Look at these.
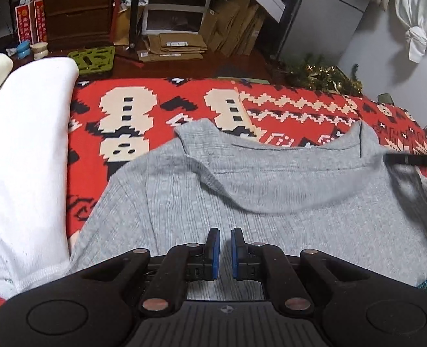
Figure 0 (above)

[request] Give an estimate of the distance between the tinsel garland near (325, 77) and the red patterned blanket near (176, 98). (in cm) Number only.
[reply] 143.5
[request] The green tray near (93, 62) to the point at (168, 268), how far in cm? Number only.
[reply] 135.7
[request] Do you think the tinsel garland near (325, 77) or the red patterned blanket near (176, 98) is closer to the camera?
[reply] red patterned blanket
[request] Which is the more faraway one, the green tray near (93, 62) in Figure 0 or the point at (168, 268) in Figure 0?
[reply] green tray near (93, 62) in Figure 0
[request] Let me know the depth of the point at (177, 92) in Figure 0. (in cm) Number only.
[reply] 30.0
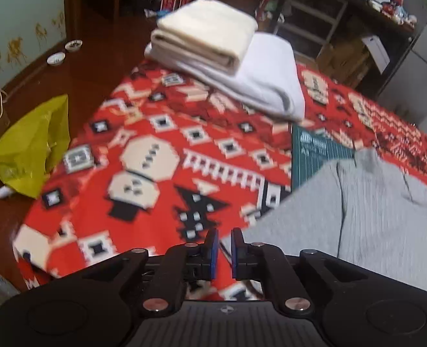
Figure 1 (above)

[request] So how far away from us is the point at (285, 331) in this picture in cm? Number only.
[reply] 4.9
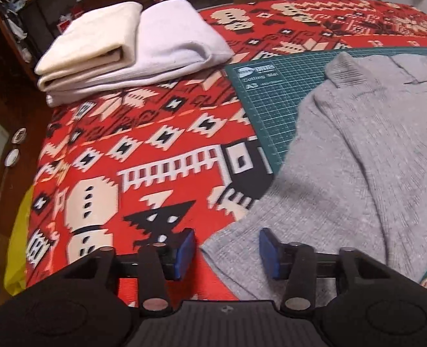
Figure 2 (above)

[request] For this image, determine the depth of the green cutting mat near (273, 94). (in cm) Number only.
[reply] 24.7
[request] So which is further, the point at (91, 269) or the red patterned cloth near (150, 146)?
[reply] red patterned cloth near (150, 146)
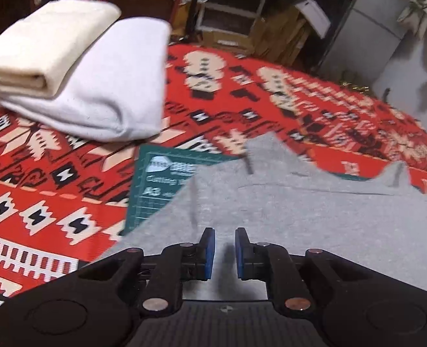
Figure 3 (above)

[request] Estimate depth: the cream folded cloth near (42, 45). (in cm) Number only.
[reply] 20.2
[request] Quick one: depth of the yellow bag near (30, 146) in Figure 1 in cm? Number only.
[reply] 60.1
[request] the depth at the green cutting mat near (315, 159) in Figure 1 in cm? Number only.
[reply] 32.2
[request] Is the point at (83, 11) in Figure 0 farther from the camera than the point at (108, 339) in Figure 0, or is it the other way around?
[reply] point at (83, 11) in Figure 0
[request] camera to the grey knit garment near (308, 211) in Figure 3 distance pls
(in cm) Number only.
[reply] 22.2
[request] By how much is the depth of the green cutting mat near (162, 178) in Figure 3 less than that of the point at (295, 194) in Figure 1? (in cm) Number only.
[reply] 5.1
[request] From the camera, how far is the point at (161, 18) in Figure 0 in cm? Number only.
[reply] 144.4
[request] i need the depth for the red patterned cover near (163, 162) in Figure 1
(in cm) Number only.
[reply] 25.8
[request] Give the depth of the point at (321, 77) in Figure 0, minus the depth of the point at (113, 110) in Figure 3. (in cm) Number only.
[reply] 115.3
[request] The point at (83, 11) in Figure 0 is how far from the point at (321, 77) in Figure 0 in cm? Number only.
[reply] 158.6
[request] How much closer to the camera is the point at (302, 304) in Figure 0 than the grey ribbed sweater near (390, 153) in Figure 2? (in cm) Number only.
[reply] 12.3
